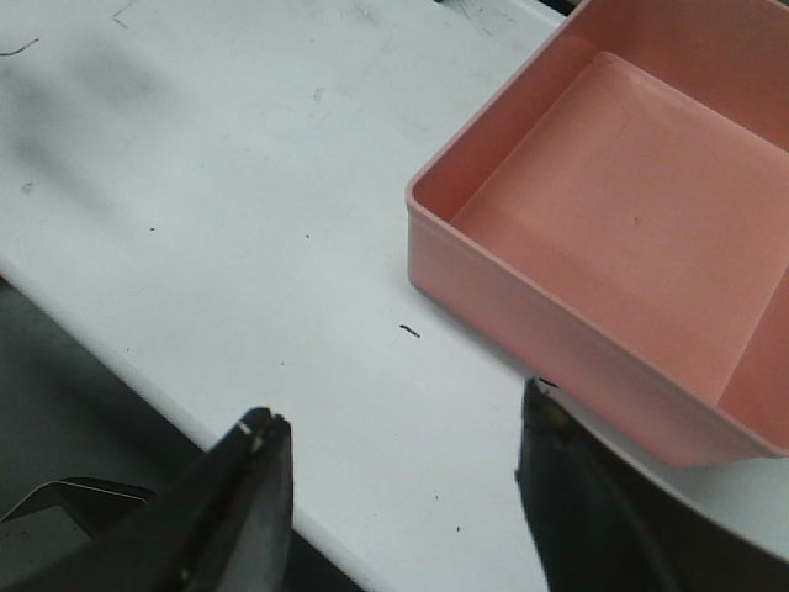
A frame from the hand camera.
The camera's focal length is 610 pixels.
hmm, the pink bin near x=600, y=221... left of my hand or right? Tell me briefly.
Right.
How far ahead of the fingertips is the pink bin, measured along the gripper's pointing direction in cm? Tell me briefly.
Around 34.9 centimeters to go.
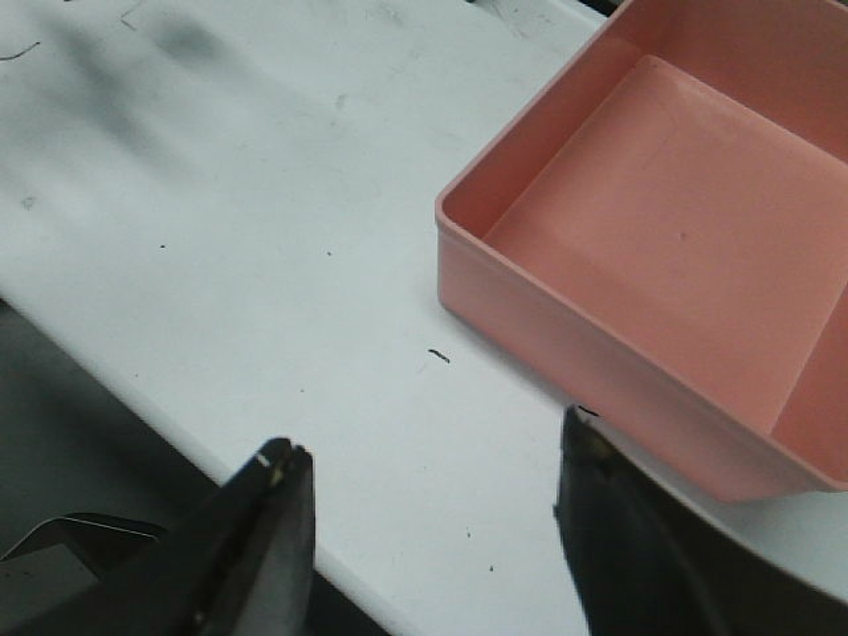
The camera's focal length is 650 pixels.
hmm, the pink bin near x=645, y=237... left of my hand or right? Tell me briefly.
Right.
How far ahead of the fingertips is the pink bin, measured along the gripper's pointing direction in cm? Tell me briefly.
Around 34.9 centimeters to go.
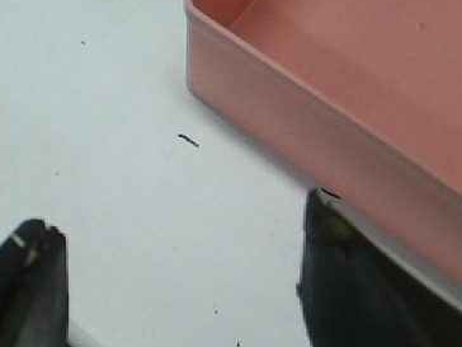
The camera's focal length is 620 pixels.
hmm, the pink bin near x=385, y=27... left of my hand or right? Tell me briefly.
Right.
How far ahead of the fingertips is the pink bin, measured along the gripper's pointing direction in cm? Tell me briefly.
Around 34.7 centimeters to go.
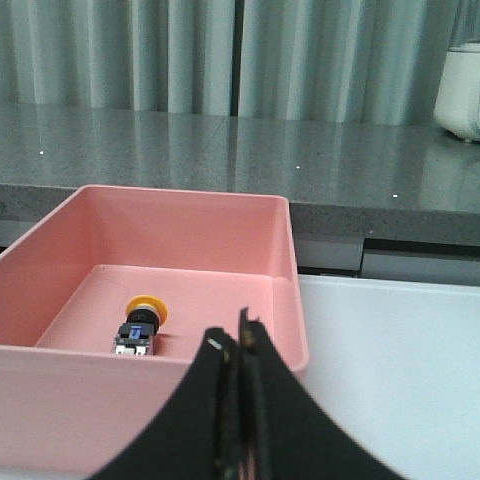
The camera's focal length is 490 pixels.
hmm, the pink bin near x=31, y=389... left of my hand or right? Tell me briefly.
Left.
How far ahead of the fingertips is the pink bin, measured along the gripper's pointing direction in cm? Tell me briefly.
Around 14.4 centimeters to go.
